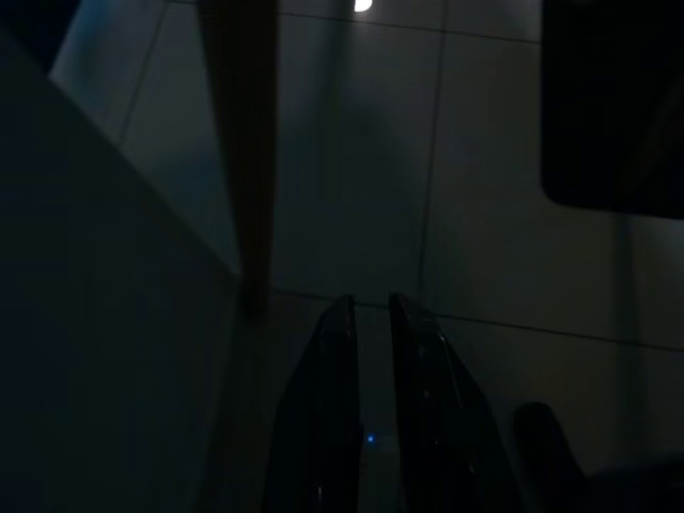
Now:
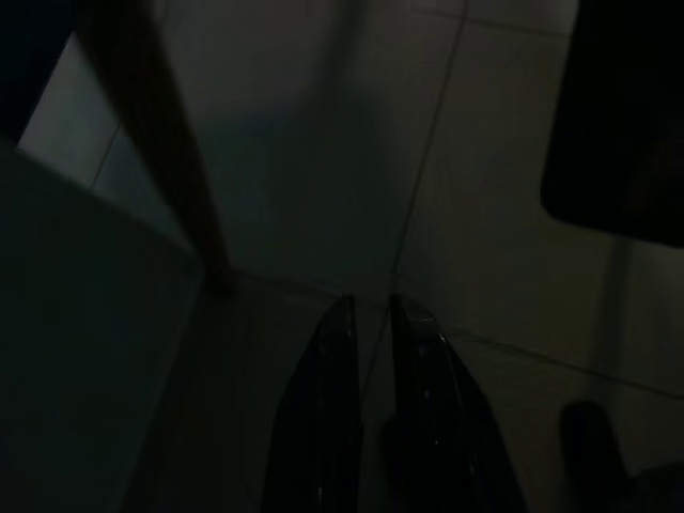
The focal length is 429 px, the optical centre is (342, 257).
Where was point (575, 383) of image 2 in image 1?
[605, 353]
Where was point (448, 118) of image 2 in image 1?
[445, 122]
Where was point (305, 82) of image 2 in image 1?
[303, 99]
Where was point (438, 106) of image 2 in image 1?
[434, 112]
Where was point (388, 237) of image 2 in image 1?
[409, 238]
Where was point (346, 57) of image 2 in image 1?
[340, 72]
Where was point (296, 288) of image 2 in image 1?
[327, 298]
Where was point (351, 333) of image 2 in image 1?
on the gripper
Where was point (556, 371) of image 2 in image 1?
[586, 345]
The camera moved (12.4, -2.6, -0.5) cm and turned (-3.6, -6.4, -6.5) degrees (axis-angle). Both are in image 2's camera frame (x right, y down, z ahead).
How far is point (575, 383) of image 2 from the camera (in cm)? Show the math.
Match in image 1: (605, 353)
Lens distortion: small
With the camera's turn undone = (605, 353) rotated by (3.6, 6.4, 6.5) degrees = (659, 365)
Parallax in x = 659 - 575 = 84 px
Pixels from centre = 659 - 342 = 317 px
Depth = (focal length · move right - pixels from centre · move ahead) / parallax = (429 · 12.4 - 317 · (-0.5)) / 84 = (5319.6 - (-158.5)) / 84 = 5478.1 / 84 = 65.2 cm
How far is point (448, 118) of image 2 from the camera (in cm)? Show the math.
Match in image 1: (445, 122)
Lens distortion: small
With the camera's turn undone = (445, 122) rotated by (3.6, 6.4, 6.5) degrees = (517, 102)
Parallax in x = 517 - 448 = 69 px
Pixels from centre = 517 - 342 = 175 px
Depth = (focal length · move right - pixels from centre · move ahead) / parallax = (429 · 12.4 - 175 · (-0.5)) / 69 = (5319.6 - (-87.5)) / 69 = 5407.1 / 69 = 78.4 cm
